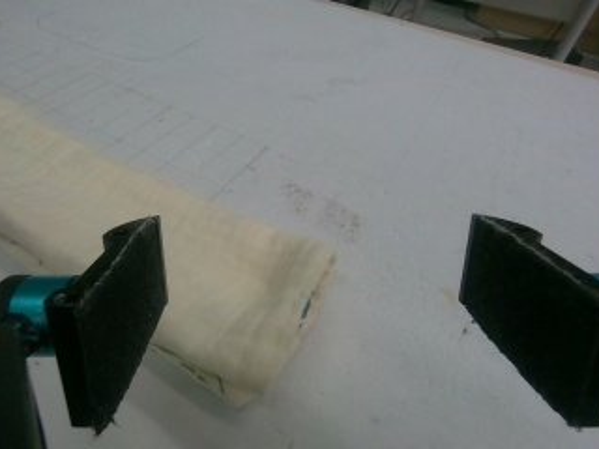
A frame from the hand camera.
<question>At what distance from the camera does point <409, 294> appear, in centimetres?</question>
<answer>Roughly 18.9 cm.</answer>
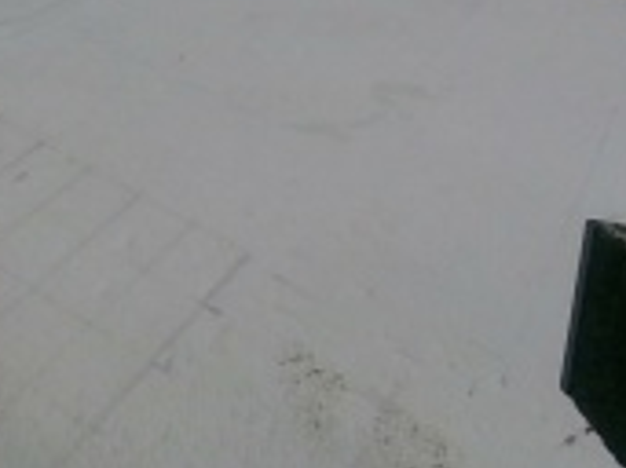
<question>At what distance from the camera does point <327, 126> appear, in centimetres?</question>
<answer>Roughly 28.3 cm.</answer>
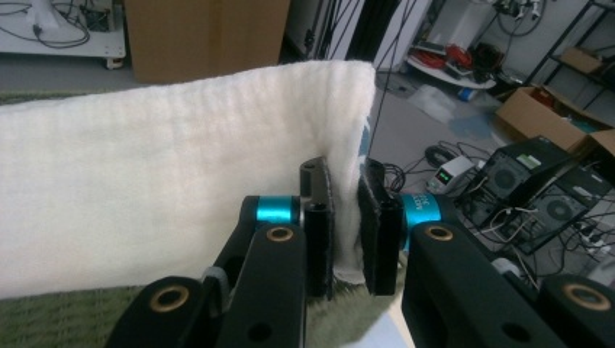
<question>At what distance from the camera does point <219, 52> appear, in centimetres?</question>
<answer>Roughly 171.3 cm.</answer>
